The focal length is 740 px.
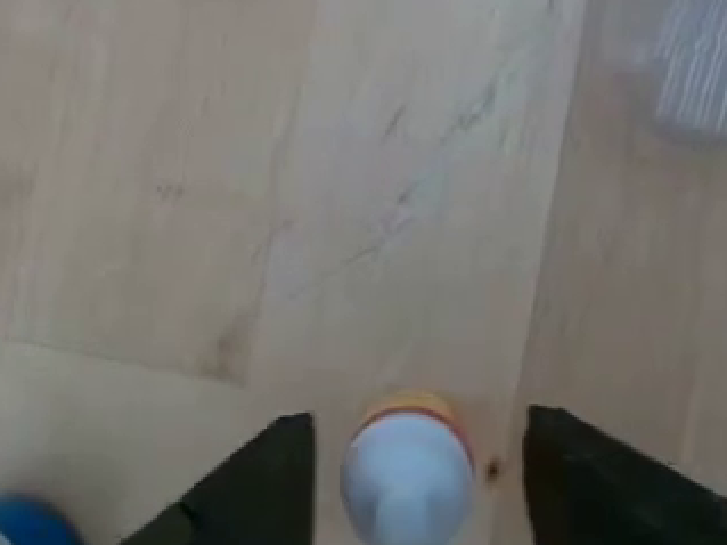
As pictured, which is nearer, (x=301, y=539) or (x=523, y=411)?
(x=301, y=539)

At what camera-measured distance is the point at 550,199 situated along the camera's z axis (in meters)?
0.123

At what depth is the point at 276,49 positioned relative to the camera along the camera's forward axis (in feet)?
0.414

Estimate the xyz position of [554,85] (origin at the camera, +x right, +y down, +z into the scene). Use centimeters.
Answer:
(3.1, -3.1, 12.4)

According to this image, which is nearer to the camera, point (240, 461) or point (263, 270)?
point (240, 461)

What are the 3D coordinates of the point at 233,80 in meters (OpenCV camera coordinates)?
(-0.022, -0.033, 0.127)

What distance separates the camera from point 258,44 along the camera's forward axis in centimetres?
12.6

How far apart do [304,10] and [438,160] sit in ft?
0.112

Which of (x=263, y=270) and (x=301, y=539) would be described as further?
(x=263, y=270)

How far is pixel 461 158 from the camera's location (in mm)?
124

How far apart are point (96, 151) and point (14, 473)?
2.31 inches

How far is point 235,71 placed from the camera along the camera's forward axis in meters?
0.126

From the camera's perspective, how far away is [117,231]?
0.127m

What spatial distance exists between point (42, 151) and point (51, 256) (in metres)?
0.018

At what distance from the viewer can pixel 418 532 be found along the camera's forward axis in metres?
0.088

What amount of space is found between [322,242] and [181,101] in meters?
0.034

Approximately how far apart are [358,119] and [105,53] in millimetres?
46

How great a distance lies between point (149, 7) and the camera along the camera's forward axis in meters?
0.127

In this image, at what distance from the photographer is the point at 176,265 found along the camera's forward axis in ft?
0.415

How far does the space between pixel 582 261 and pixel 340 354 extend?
0.141 ft

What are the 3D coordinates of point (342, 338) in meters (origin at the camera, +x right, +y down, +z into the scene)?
(-0.004, 0.011, 0.125)
